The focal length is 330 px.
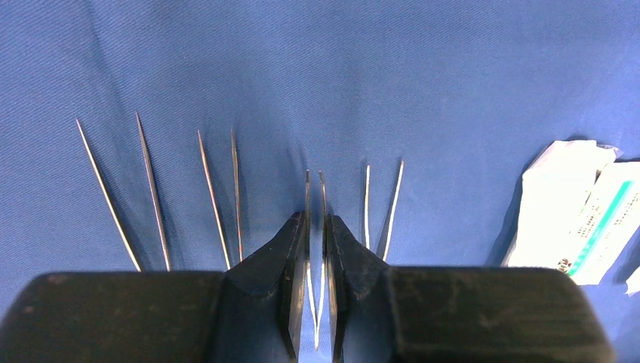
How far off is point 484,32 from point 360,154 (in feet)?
0.213

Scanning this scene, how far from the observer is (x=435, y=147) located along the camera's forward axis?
0.142 meters

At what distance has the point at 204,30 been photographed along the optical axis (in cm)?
10.3

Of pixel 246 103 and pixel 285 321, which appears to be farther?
pixel 246 103

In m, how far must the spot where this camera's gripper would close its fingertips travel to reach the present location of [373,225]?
0.030

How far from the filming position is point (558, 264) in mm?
198

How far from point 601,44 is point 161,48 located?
170mm

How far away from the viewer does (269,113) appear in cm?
12.0

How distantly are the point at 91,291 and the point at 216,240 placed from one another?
11.3cm

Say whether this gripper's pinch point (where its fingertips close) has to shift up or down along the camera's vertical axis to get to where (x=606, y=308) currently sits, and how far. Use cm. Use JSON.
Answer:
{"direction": "down", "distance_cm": 7.4}

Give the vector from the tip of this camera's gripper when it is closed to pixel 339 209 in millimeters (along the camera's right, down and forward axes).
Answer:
(11, -6, -1)

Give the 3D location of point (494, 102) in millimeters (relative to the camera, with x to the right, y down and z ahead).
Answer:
(74, -34, 137)

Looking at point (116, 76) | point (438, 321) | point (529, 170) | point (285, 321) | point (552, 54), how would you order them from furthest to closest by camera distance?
1. point (529, 170)
2. point (552, 54)
3. point (116, 76)
4. point (285, 321)
5. point (438, 321)

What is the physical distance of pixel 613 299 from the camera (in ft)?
0.770

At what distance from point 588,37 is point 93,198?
8.07 inches

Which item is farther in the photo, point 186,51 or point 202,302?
point 186,51

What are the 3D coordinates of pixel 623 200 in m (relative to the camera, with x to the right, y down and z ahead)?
(0.168, 0.009, 0.179)

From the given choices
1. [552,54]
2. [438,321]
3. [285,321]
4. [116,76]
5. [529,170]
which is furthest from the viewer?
[529,170]

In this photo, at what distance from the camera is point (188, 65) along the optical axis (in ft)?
0.351

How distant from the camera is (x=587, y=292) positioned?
0.224 m

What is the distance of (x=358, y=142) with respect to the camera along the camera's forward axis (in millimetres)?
133

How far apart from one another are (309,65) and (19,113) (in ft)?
0.314

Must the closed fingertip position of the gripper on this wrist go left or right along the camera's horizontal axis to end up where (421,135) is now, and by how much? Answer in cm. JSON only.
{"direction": "right", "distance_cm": 4.5}

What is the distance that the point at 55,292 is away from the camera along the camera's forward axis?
1.30 inches

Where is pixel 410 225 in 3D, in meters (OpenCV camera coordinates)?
(0.045, 0.021, 0.162)

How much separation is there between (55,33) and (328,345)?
0.196m

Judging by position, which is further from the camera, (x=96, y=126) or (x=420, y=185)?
(x=420, y=185)
